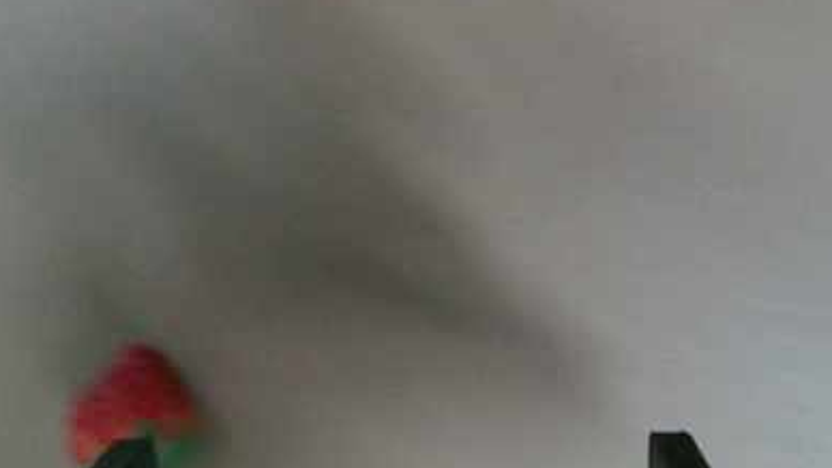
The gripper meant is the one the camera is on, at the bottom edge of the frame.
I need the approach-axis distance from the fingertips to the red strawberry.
Around 5.2 cm to go.
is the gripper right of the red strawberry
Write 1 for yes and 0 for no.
1
